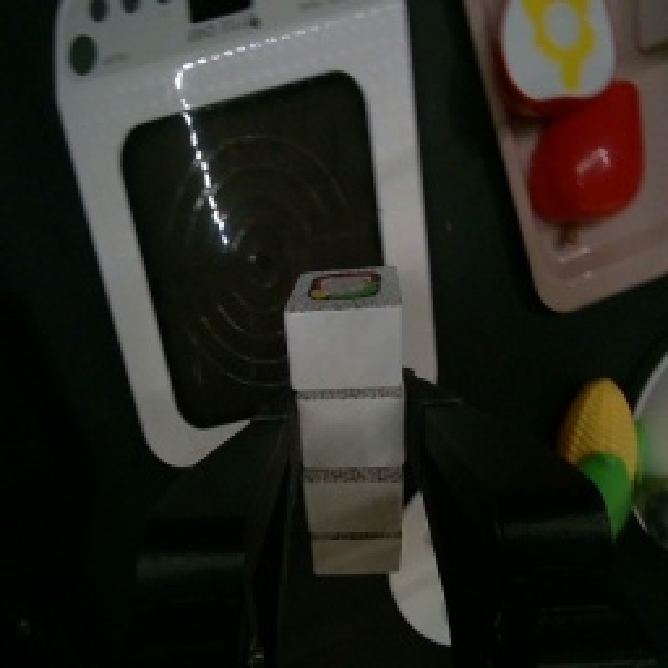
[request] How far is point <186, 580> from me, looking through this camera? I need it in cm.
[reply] 7.0 cm
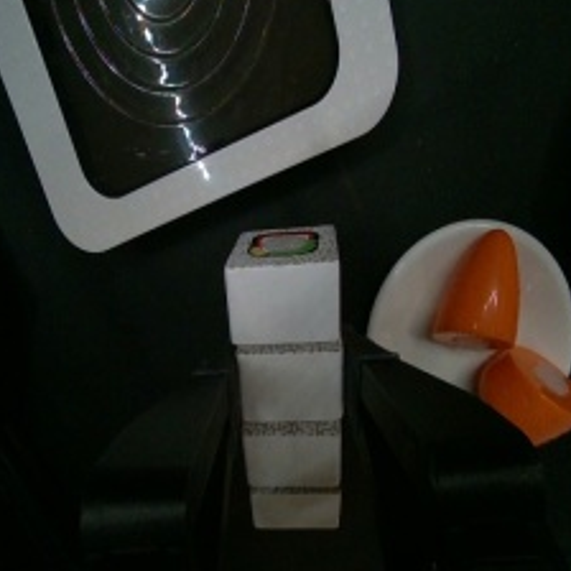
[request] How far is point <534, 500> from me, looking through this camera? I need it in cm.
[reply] 7.2 cm
